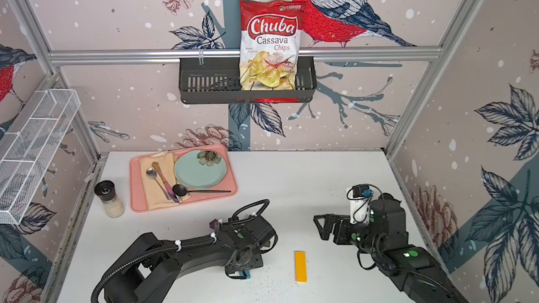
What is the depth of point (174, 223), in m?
1.05
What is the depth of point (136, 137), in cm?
121.9
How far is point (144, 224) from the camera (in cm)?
104.4
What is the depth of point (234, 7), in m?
0.87
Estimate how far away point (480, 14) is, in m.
0.84
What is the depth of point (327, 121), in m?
1.17
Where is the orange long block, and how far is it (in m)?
(301, 259), 0.942 m
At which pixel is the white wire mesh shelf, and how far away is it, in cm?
(2, 196), 70.9 cm
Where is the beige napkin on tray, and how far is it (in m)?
(157, 199), 1.077 m
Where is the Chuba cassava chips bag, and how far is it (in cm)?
(270, 29), 83.9 cm
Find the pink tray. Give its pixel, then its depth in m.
(228, 185), 1.121 m
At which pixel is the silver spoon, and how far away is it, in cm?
(151, 173), 114.3 cm
